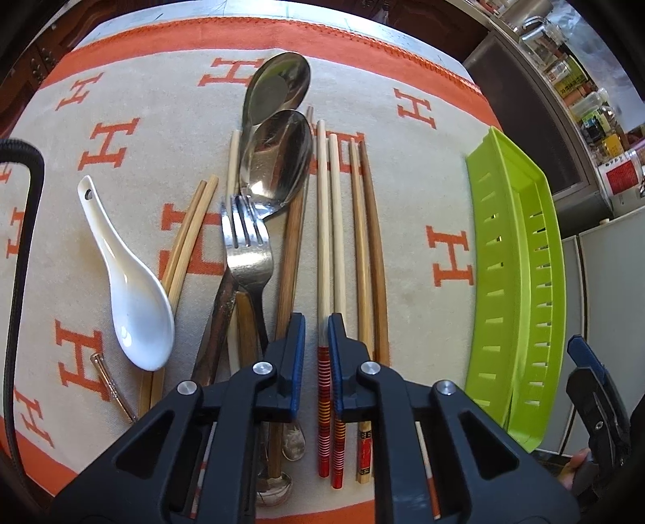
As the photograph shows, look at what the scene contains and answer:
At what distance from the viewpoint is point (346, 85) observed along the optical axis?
186mm

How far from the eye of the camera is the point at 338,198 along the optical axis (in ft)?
0.502

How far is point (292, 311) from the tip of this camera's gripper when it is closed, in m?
0.013

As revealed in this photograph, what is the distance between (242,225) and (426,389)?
0.348 feet

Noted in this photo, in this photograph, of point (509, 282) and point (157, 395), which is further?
point (509, 282)

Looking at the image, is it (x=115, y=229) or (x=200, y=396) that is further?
(x=115, y=229)

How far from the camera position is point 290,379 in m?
0.077

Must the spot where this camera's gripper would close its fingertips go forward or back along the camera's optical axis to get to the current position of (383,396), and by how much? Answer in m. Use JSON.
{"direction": "back", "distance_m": 0.066}

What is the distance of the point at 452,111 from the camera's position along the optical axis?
226 millimetres

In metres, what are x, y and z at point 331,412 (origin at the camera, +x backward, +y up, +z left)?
(-0.121, -0.092, -0.009)

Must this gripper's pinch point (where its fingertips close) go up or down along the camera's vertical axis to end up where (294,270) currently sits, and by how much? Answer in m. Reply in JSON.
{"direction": "up", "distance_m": 0.025}

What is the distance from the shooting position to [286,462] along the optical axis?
10.7cm

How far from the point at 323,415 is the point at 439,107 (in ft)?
1.006

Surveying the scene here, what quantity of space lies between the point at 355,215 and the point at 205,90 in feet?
0.501

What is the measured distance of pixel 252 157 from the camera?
0.427 ft

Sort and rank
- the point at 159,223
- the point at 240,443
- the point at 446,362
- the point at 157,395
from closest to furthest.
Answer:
the point at 240,443 → the point at 157,395 → the point at 159,223 → the point at 446,362

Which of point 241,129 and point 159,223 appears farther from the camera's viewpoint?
point 241,129

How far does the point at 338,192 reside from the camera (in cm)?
15.4

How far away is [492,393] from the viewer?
0.118 metres

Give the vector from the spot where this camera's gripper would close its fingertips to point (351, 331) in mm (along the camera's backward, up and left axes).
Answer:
(-7, -11, -20)

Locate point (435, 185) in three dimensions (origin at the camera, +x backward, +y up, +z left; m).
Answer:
(-0.182, 0.055, -0.098)

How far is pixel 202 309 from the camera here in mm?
119

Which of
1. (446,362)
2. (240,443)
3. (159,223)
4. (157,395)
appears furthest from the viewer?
(446,362)

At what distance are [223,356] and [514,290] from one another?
18.6 cm

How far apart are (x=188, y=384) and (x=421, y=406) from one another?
0.076 metres

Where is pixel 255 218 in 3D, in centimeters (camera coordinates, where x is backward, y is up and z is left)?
(-12.2, 1.7, 3.1)

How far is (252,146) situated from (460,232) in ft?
0.550
